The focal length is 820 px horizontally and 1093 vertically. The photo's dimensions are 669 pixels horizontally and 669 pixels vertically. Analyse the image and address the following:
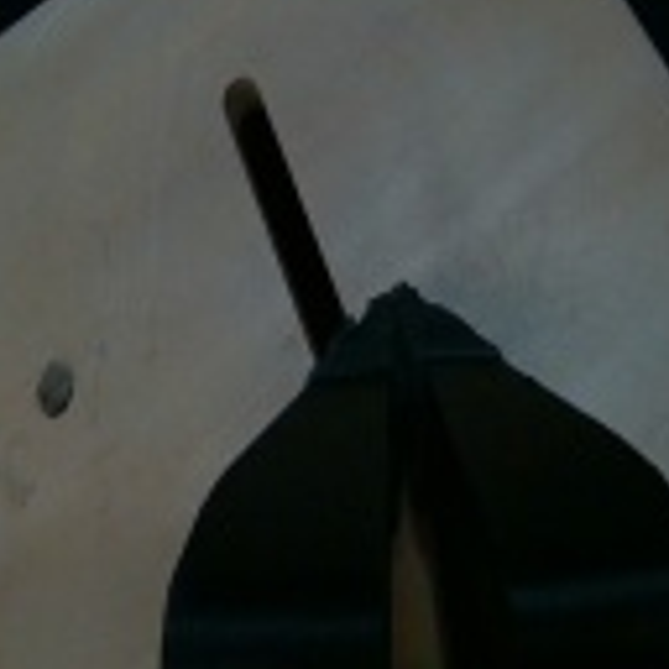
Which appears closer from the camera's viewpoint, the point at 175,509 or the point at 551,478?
the point at 551,478

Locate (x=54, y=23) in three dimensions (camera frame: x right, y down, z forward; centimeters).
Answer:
(-6.1, -5.1, 17.8)

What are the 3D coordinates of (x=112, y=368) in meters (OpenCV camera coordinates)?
(-0.041, 0.005, 0.154)

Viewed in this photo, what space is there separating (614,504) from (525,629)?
0.051ft

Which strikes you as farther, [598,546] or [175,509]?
[175,509]

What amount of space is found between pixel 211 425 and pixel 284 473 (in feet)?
0.186

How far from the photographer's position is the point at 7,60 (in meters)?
0.180

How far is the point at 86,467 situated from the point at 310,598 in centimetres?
8.8

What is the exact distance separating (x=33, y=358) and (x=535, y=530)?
111 mm

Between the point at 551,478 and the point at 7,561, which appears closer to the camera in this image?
the point at 551,478

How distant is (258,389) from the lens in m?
0.146

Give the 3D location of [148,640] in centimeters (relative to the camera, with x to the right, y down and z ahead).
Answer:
(-3.1, 3.8, 14.1)

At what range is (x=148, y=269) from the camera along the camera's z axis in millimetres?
157

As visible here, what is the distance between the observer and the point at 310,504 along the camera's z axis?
8.6 centimetres

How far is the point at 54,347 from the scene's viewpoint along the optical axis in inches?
6.25

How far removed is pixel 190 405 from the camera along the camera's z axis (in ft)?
0.487

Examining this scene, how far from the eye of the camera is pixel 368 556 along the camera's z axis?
0.256ft

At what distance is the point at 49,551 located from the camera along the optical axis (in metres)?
0.149

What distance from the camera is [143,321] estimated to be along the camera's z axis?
15.5cm
